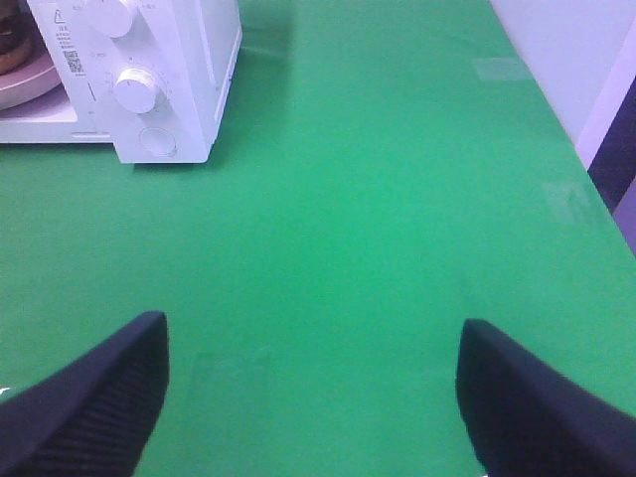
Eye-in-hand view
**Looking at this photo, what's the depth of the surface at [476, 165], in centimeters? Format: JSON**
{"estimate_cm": 53.5}

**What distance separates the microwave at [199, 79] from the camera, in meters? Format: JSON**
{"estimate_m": 0.483}

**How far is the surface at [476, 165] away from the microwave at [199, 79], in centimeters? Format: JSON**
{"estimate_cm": 30.0}

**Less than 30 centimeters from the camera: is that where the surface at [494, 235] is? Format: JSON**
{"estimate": false}

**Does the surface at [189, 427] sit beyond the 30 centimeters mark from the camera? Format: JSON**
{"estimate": true}

